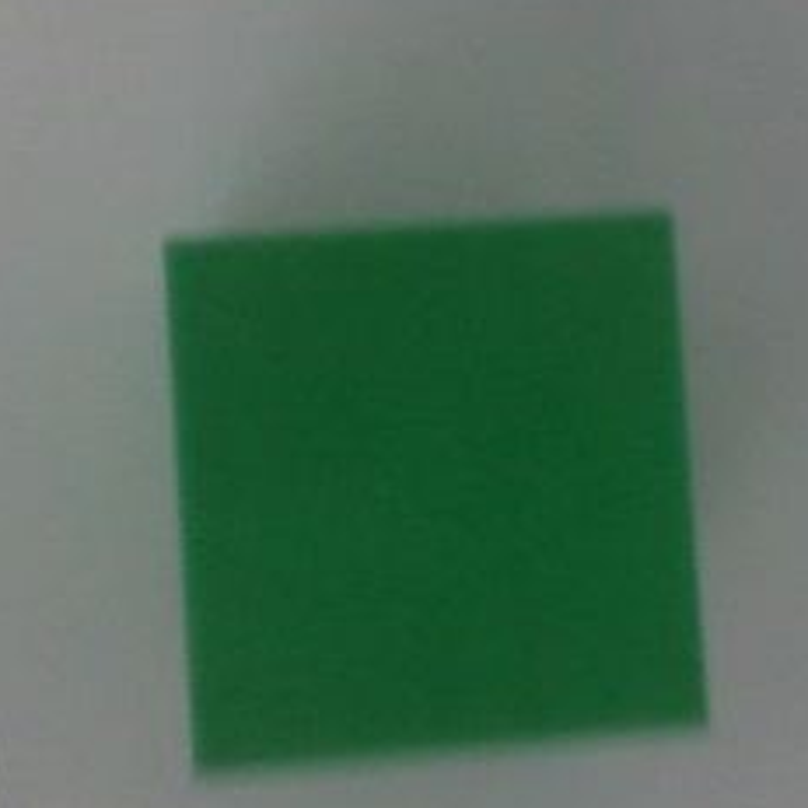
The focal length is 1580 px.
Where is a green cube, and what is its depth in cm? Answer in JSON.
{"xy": [431, 487], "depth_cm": 15.3}
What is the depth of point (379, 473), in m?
0.153
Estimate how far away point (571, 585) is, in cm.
16.0
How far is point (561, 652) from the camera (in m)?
0.162
